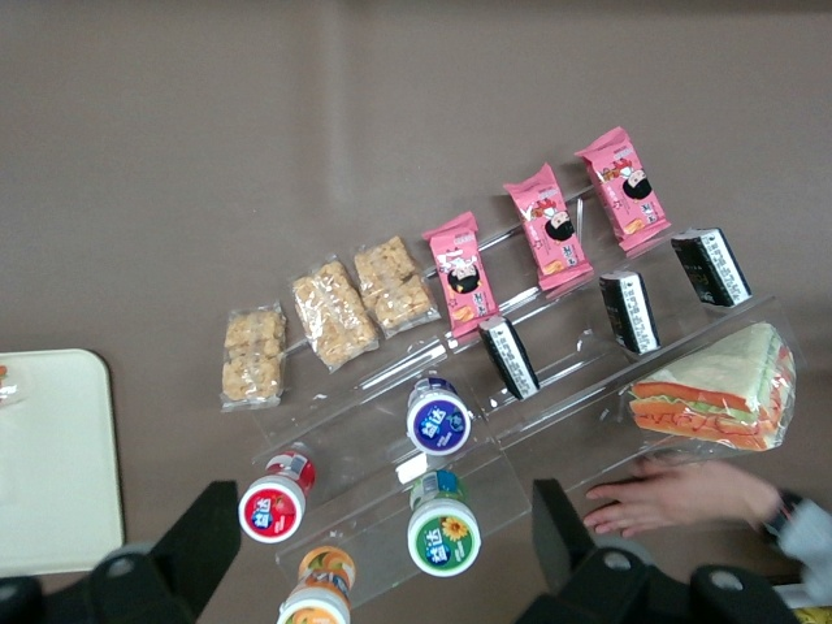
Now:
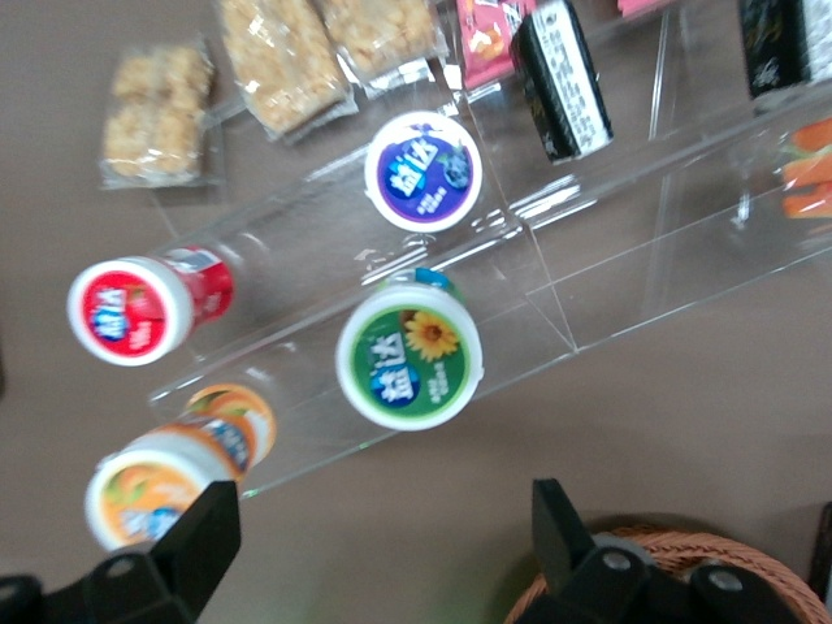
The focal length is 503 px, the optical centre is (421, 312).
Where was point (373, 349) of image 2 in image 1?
[426, 537]
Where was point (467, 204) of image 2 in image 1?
[463, 439]
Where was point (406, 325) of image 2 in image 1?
[442, 524]
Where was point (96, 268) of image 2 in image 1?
[255, 488]
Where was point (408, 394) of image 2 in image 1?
[445, 558]
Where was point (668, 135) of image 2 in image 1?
[581, 344]
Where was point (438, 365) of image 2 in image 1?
[459, 542]
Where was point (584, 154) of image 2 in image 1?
[524, 398]
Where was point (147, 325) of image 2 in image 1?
[283, 518]
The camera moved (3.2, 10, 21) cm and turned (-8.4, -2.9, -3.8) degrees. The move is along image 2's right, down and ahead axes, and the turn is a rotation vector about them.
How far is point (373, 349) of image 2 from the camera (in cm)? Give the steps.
Same point in image 1: (426, 537)
Lens distortion: small
Corrected for the turn = (426, 537) rotated by (8.4, 2.9, 3.8) degrees = (439, 454)
Parallax in y = 454 − 349 = 105 px
Pixels from centre = 454 − 312 = 142 px
Depth = (focal length × move down − pixels from centre × move ahead) / parallax = (503 × 10 − 142 × 21) / 105 = (5030 − 2982) / 105 = 2048 / 105 = 19.5 cm
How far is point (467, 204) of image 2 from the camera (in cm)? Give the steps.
Same point in image 1: (463, 439)
Lens distortion: small
Corrected for the turn = (463, 439) rotated by (8.4, 2.9, 3.8) degrees = (481, 367)
Parallax in y = 367 − 204 = 163 px
Pixels from centre = 367 − 312 = 55 px
Depth = (focal length × move down − pixels from centre × move ahead) / parallax = (503 × 10 − 55 × 21) / 163 = (5030 − 1155) / 163 = 3875 / 163 = 23.8 cm
